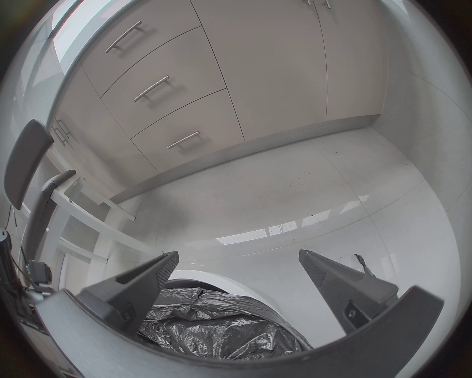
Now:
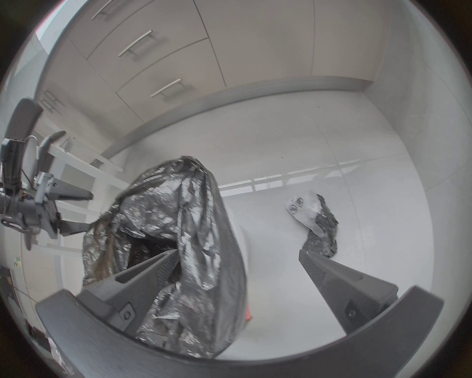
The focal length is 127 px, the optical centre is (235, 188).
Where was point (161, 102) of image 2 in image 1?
[178, 155]
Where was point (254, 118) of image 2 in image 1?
[275, 171]
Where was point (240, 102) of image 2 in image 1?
[257, 154]
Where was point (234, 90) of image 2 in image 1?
[252, 142]
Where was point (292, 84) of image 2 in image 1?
[307, 131]
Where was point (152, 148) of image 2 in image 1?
[166, 198]
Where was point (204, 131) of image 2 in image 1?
[222, 185]
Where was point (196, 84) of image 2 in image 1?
[214, 138]
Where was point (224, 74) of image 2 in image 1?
[243, 127]
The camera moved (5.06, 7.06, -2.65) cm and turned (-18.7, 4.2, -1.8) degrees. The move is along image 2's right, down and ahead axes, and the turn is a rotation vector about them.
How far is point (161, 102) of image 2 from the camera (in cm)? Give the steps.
In image 1: (178, 155)
Lens distortion: too large to triangulate
Depth by eye ≈ 45.8 cm
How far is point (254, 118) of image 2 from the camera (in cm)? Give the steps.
In image 1: (275, 171)
Lens distortion: too large to triangulate
Depth by eye ≈ 49.6 cm
